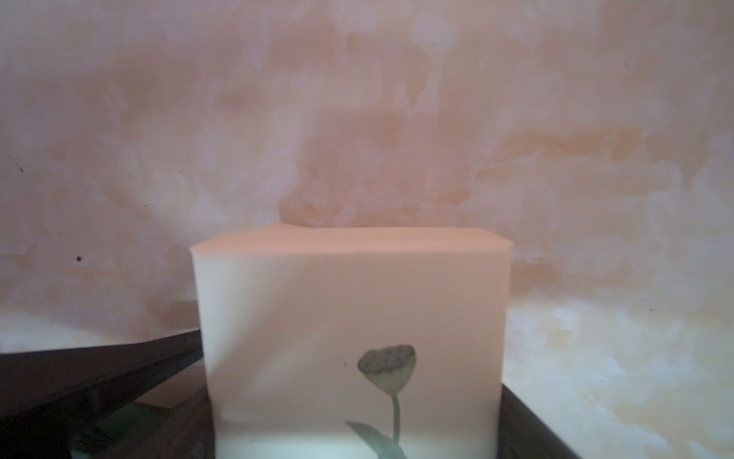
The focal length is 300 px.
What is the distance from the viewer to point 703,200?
0.410 feet

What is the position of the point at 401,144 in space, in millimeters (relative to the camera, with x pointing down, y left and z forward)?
(-35, -15, 133)

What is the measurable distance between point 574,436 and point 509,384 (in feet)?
0.120

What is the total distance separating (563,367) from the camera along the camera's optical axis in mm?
139

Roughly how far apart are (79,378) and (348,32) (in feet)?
0.524

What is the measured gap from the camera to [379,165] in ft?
0.444

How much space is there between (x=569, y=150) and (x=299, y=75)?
11.8 centimetres

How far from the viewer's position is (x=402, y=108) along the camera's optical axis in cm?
13.1

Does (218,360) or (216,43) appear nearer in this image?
(218,360)

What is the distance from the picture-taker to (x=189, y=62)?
0.138 meters

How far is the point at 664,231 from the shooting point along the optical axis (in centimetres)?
12.8

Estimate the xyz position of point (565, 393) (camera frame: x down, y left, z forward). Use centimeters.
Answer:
(6.9, -8.9, 14.0)

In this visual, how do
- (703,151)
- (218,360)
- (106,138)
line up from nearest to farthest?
(218,360), (703,151), (106,138)

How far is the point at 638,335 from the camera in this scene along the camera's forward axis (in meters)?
0.134

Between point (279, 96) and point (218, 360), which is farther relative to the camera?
point (279, 96)

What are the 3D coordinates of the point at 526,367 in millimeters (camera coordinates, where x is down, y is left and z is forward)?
(59, -72, 140)

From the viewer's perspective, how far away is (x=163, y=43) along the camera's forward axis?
0.138 meters

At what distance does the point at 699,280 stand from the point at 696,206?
0.028 metres

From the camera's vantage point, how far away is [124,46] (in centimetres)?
14.0

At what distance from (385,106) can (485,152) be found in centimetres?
4.7

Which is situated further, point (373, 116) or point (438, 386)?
point (373, 116)

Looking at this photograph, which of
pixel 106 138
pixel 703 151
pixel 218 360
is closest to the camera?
pixel 218 360

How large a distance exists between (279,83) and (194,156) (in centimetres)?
5.4
